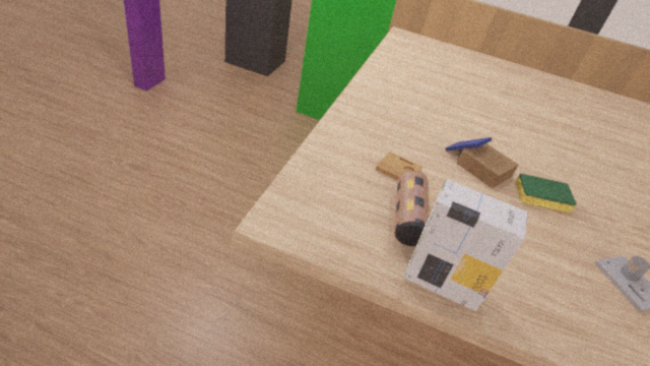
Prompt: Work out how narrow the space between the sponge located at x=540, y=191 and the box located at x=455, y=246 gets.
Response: 241 mm

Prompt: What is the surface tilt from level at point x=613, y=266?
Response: 1 degree

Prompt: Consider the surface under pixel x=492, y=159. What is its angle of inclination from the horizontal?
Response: 0 degrees

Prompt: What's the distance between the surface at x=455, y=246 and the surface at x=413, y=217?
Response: 106 mm

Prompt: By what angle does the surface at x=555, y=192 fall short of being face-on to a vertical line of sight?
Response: 0 degrees

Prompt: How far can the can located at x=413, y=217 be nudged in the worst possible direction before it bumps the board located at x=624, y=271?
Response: 289 mm

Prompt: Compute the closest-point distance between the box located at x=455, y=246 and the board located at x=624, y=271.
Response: 225 mm

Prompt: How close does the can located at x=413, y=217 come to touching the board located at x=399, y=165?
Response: 18 mm

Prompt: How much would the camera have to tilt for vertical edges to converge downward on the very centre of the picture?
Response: 50 degrees

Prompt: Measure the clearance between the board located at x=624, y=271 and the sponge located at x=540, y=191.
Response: 111 mm

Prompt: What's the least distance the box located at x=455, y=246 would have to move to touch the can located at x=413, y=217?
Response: 9 mm

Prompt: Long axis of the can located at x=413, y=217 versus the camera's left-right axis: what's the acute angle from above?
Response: 81 degrees

